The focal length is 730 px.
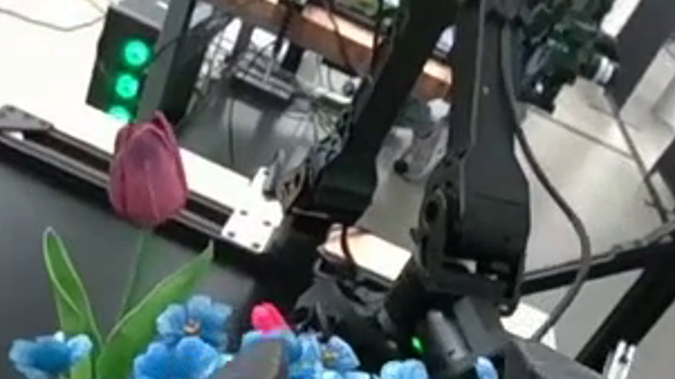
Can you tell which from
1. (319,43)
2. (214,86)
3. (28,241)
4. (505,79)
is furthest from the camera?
(214,86)

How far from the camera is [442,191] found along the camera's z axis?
52.7 centimetres

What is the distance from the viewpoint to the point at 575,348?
3.165 ft

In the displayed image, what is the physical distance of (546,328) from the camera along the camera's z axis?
85.3 cm

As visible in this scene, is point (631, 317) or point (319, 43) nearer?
point (631, 317)

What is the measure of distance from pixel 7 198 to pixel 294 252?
313 millimetres

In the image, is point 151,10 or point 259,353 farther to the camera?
point 151,10

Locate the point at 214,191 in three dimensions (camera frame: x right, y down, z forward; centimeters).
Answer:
(-15.7, 0.4, 92.7)

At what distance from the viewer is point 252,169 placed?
8.073 ft

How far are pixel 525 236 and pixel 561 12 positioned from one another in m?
1.647

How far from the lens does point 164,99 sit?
2.313m

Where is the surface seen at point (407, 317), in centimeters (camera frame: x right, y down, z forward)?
(5.2, 9.6, 53.9)

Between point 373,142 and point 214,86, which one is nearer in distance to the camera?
point 373,142

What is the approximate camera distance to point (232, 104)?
281.9cm

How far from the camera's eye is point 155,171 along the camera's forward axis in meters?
0.313

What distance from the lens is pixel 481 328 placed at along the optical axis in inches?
19.70

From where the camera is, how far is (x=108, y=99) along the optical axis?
8.001ft

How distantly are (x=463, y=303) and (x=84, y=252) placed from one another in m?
0.419

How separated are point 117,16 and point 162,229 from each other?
5.582 ft

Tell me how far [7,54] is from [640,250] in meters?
2.745

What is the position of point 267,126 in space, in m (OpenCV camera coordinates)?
(-0.262, -0.232, 2.773)

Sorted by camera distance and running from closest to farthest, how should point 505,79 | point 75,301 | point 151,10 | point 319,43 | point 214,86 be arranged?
point 75,301 → point 505,79 → point 319,43 → point 151,10 → point 214,86

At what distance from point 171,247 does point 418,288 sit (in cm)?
37.0
